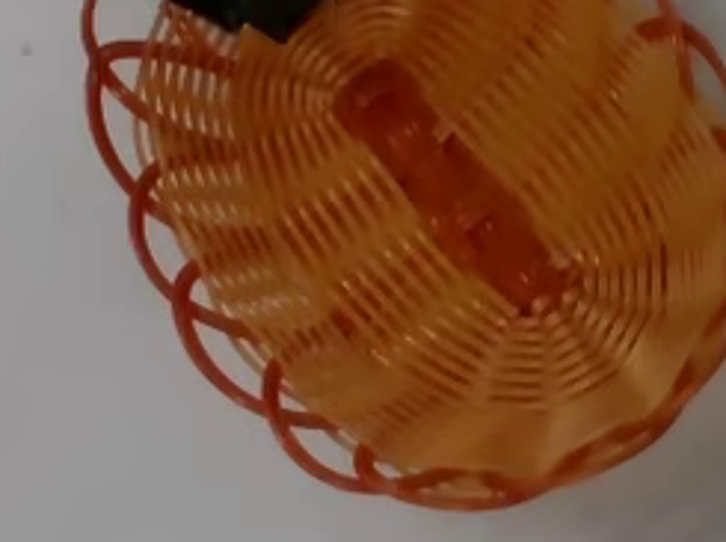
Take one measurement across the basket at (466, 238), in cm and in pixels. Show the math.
True size: about 11.9 cm
Edges: (160, 288), (688, 24)
Size in pixels = sqrt((688 - 160)^2 + (288 - 24)^2) = 590 px
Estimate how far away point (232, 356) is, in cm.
37.8
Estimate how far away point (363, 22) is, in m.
0.341
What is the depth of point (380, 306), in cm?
33.5
